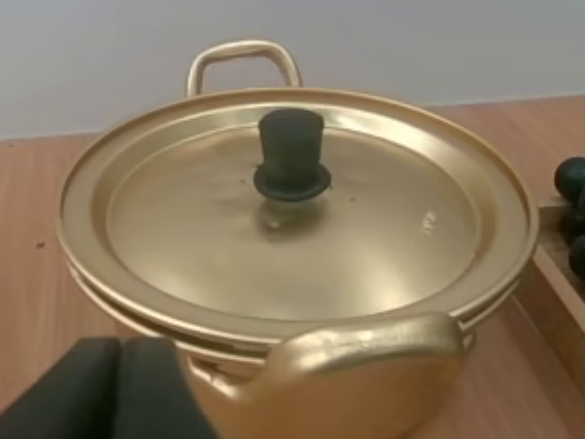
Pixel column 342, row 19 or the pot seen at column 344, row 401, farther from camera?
pixel column 342, row 19

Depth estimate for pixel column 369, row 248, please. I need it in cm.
27

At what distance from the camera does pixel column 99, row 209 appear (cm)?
29

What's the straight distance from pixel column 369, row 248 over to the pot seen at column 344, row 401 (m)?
0.05

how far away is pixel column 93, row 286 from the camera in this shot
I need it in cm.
25

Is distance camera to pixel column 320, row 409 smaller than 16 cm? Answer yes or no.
no

